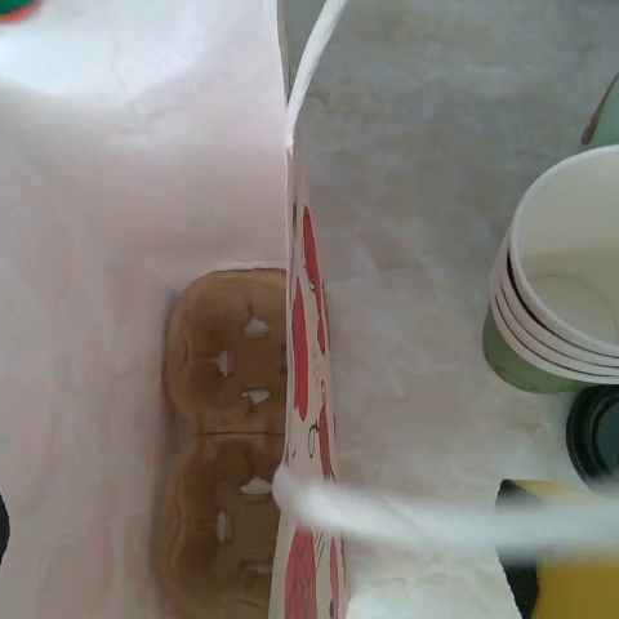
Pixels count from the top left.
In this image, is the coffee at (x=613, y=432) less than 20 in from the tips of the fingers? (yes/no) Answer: yes
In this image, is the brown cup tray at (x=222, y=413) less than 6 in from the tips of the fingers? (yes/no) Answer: no
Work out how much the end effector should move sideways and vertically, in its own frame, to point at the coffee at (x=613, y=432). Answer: right: 8.3 in, then down: 4.5 in
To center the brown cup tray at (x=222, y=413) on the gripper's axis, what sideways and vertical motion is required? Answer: left: 0.7 in, then down: 5.3 in
